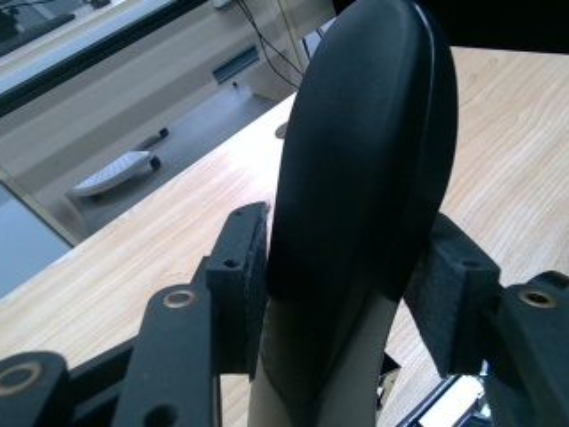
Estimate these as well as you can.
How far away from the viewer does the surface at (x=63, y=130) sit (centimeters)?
About 131.7 centimeters.
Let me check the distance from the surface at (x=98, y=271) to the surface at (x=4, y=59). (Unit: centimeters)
It's about 117.0 centimeters.
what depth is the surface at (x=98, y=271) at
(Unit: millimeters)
Roughly 459 millimeters from the viewpoint.
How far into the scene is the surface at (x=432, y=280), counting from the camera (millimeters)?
Roughly 82 millimeters from the viewpoint.
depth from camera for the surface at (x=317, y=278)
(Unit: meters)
About 0.084 meters.
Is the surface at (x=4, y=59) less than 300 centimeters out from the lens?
yes
